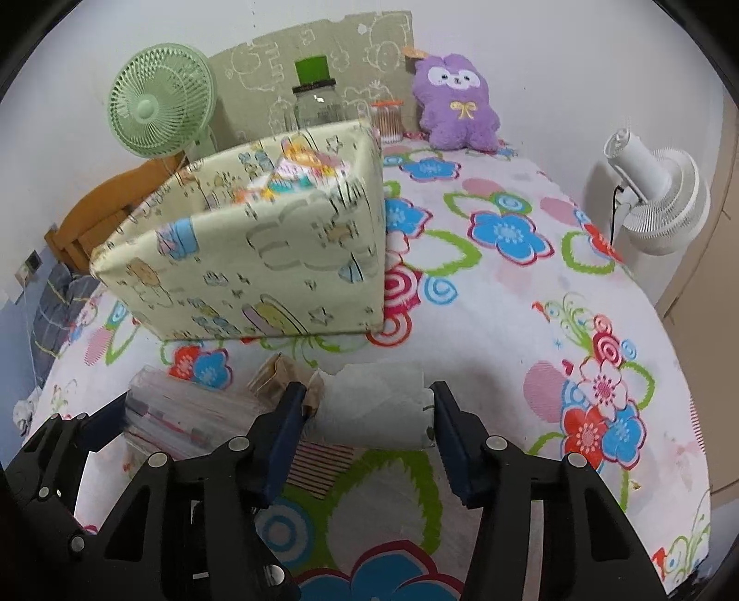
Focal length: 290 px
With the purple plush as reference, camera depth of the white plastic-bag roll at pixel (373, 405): closer.
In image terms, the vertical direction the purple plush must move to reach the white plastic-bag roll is down.
